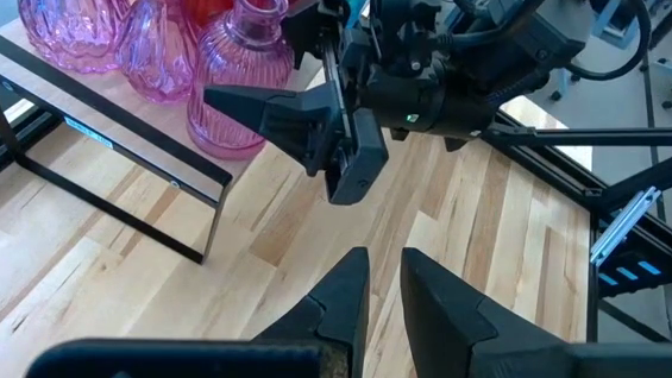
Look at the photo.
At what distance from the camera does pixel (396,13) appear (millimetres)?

215 millimetres

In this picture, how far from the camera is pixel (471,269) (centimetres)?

52.8 centimetres

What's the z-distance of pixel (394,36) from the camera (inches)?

8.8 inches

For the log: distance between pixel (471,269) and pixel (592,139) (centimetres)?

29.3 centimetres

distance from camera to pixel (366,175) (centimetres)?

21.7 centimetres

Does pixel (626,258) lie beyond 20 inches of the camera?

yes

